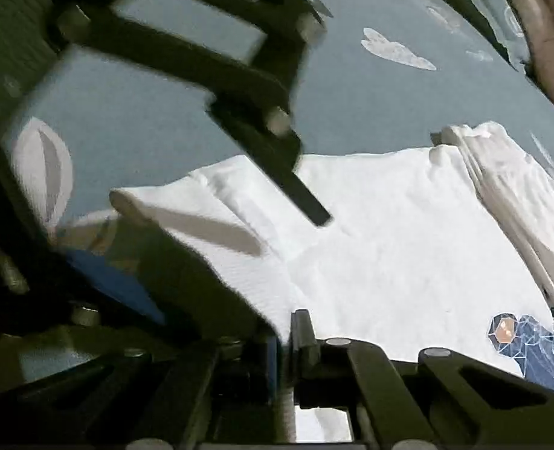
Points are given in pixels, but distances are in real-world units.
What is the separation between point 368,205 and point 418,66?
310 mm

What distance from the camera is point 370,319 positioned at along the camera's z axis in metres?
0.224

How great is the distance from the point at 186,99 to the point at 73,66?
0.249 ft

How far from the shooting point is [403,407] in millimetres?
69

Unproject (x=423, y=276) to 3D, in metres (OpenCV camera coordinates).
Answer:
(0.089, 0.031, 0.263)

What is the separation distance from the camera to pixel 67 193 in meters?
0.193

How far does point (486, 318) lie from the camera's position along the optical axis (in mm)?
266

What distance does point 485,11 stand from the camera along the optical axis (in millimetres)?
846

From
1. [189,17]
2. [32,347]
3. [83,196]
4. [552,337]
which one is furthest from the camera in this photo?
[189,17]

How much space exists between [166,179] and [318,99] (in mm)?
161

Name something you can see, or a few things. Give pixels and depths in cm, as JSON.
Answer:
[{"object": "blue bed sheet", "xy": [196, 19], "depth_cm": 33.8}, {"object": "white T-shirt", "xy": [419, 237], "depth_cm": 28.4}]

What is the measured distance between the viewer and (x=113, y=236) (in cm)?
18.6

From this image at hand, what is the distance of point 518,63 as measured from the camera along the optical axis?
2.712 feet

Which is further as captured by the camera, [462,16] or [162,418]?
[462,16]

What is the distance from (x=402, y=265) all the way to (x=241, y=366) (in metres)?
0.182

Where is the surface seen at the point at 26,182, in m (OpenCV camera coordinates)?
(-0.116, -0.019, 0.185)

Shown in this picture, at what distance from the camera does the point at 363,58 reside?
0.436 meters

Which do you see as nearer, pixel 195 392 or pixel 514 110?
pixel 195 392
